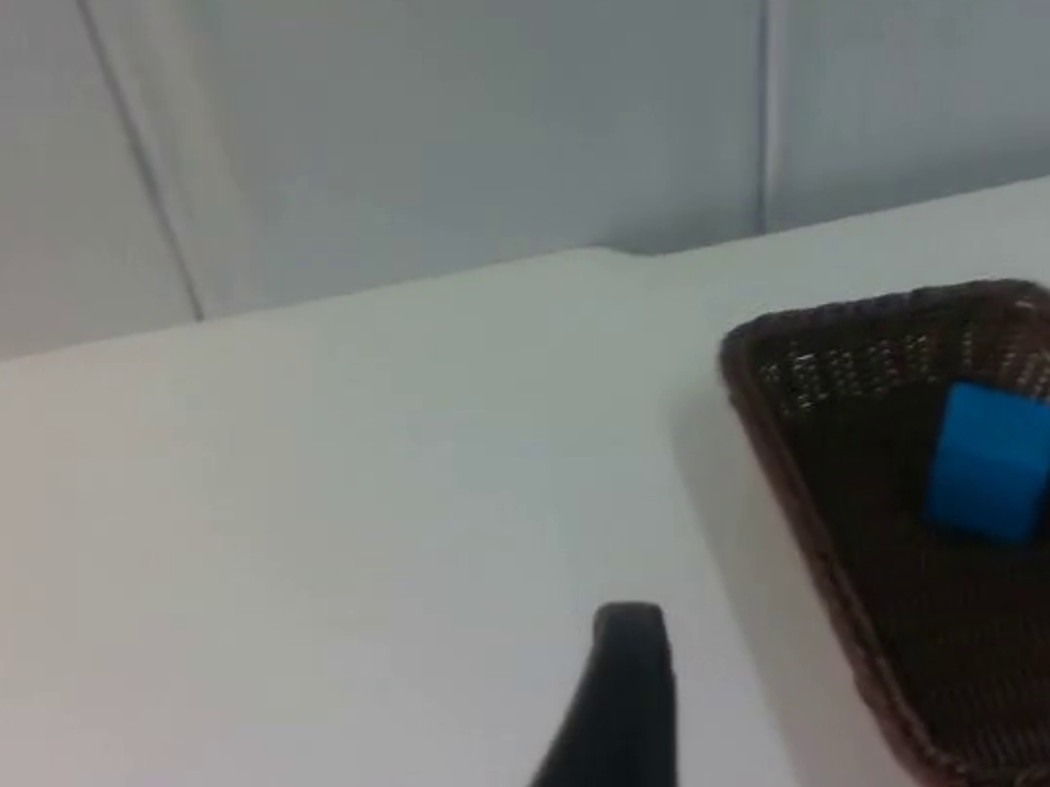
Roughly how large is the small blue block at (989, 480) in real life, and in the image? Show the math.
True size ~ 6.8 cm
Opposite edges: (977, 532), (1010, 395)
Size in the image = sqrt((1010 - 977)**2 + (532 - 395)**2) = 141 px
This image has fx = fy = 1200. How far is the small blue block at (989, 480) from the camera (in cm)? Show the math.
Distance from the camera = focal length * true size / size in the image = 1200 * 6.8 / 141 = 57.9 cm
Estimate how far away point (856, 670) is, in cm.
47.7
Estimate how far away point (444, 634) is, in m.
0.584
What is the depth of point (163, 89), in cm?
69.5
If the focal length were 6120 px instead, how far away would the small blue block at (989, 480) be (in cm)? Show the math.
Distance from the camera = focal length * true size / size in the image = 6120 * 6.8 / 141 = 295.1 cm
